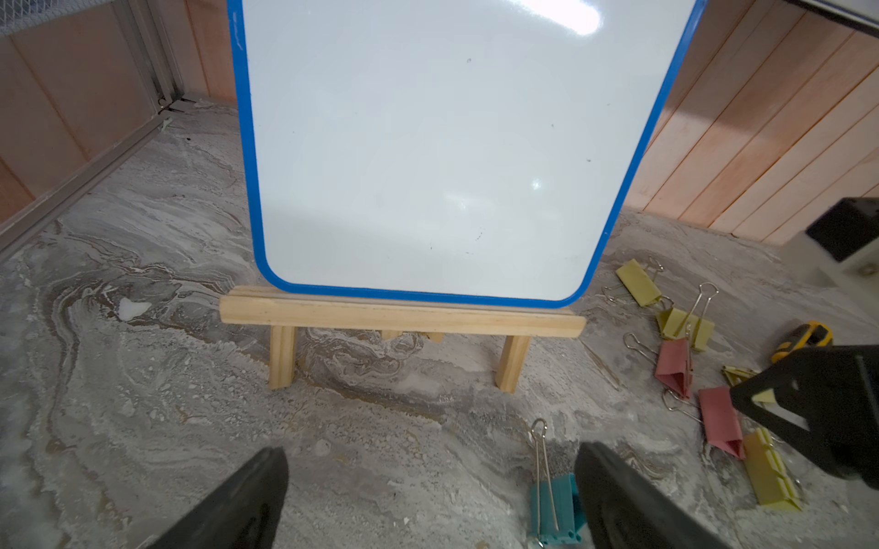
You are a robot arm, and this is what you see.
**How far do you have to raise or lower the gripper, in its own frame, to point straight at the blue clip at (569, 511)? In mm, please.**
102 mm down

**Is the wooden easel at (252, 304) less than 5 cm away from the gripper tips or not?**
no

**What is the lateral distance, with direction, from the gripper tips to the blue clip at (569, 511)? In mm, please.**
78 mm to the right

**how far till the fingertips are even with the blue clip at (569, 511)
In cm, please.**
4 cm

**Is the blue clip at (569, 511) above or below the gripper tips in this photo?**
below

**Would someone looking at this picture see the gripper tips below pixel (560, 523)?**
no

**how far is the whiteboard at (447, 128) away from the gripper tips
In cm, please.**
13 cm

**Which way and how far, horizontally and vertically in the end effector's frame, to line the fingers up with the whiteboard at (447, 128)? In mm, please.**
7 mm to the right, 82 mm up

